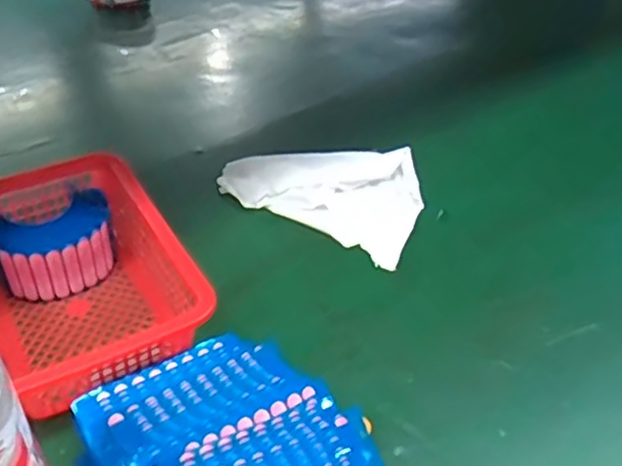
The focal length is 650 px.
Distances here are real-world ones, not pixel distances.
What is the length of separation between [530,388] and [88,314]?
0.341 meters

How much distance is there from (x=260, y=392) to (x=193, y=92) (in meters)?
0.608

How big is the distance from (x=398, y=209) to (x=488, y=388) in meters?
0.204

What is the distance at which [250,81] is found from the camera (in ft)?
3.076

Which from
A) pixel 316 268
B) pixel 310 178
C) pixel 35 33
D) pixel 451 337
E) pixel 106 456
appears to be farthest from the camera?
pixel 35 33

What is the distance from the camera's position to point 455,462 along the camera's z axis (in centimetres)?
42.3

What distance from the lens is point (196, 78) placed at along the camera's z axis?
930 mm

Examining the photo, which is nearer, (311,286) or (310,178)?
(311,286)

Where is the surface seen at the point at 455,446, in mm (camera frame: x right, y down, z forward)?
(97, 143, 435)

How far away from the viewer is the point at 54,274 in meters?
0.506

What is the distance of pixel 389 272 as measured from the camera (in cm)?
56.2

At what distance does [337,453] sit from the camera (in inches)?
15.39

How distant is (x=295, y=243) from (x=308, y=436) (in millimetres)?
224

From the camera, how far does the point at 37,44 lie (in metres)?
1.080

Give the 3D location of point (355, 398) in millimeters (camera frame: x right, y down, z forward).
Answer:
(32, 120, 470)

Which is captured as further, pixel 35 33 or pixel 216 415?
pixel 35 33

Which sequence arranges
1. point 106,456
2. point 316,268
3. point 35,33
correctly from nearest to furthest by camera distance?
point 106,456
point 316,268
point 35,33

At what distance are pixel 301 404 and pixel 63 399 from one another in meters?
0.163

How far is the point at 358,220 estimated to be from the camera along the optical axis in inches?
23.81

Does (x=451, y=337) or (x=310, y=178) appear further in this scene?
(x=310, y=178)

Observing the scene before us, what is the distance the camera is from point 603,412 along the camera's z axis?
1.493 feet

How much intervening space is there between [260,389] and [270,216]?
0.224 metres

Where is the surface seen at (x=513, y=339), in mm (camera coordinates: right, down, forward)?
(158, 83, 512)
